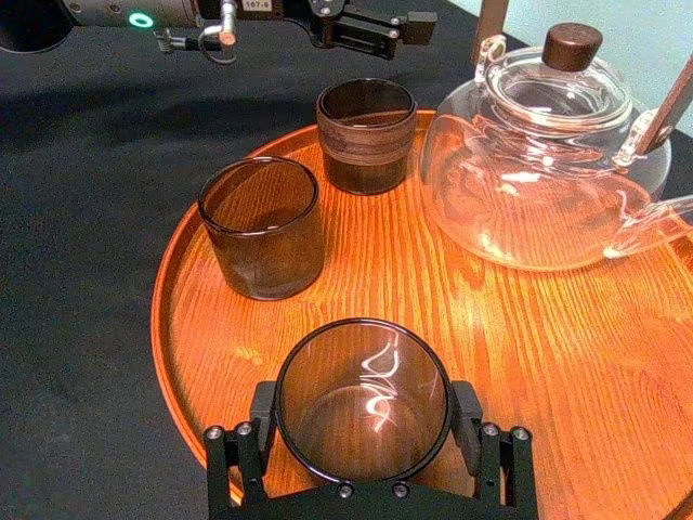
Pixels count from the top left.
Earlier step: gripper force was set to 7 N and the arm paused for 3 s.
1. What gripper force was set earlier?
The gripper force was set to 7 N.
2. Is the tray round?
Yes, the tray is round.
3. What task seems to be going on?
The robot seems to be picking up or placing a glass cup on a wooden tray.
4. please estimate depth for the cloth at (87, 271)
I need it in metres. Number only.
0.287
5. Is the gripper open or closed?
Partly open, around a glass
